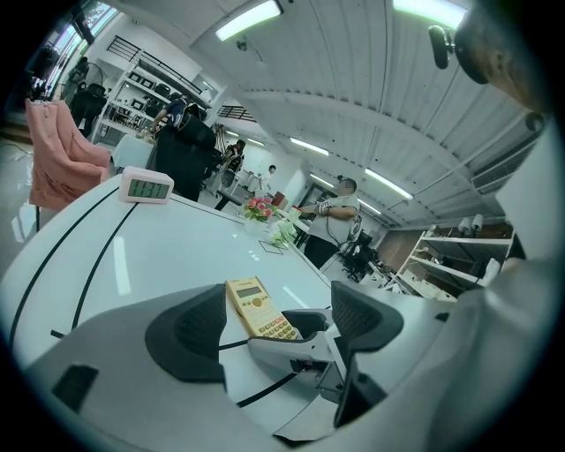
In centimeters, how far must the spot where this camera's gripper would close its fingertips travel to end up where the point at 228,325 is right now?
14.2

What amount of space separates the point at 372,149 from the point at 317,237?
2.60 meters

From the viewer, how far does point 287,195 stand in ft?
15.35

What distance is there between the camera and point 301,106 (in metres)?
2.38

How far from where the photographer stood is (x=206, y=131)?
78.3 cm

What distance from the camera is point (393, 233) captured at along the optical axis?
14.044ft

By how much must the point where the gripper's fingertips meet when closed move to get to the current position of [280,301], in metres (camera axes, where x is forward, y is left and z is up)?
(0.166, 0.010, -0.125)

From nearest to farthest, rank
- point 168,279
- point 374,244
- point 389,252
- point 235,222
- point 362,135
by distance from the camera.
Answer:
1. point 168,279
2. point 235,222
3. point 362,135
4. point 389,252
5. point 374,244

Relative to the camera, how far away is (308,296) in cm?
35.6

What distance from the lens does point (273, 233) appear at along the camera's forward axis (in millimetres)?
522

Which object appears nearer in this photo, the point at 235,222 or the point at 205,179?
the point at 235,222

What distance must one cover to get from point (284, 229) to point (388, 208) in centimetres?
548.5

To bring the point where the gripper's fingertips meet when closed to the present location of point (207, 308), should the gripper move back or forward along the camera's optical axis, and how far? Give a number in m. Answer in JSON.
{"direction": "back", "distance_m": 0.051}

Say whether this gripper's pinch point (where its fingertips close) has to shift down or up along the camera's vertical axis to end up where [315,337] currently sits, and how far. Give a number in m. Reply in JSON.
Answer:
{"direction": "down", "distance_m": 0.081}

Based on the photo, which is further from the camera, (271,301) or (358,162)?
(358,162)

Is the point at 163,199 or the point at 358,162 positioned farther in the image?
the point at 358,162

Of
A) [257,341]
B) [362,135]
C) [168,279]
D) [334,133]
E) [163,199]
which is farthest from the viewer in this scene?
[334,133]

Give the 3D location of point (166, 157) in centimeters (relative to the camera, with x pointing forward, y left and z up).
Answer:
(62.2, 70.8, 40.4)

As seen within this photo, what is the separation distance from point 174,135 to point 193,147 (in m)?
0.17

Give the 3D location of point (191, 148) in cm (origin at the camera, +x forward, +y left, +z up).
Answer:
(75.5, 62.7, 51.8)

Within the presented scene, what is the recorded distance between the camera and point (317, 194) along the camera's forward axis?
477.5 cm

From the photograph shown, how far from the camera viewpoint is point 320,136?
125.14 inches

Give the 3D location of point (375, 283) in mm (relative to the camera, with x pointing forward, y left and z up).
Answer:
(2487, -2136, -1384)

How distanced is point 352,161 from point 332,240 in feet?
10.53

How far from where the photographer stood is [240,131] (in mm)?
4445

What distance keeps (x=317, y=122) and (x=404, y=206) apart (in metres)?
3.59

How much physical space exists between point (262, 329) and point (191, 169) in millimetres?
1073
